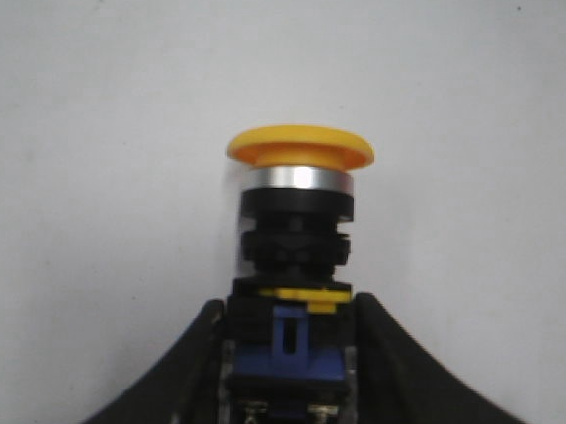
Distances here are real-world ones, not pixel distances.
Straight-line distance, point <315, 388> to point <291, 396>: 1.6 centimeters.
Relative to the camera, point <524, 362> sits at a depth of 15.1 centimeters.
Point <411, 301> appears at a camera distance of 14.7 centimeters.
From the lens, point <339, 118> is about 14.6 centimeters away.
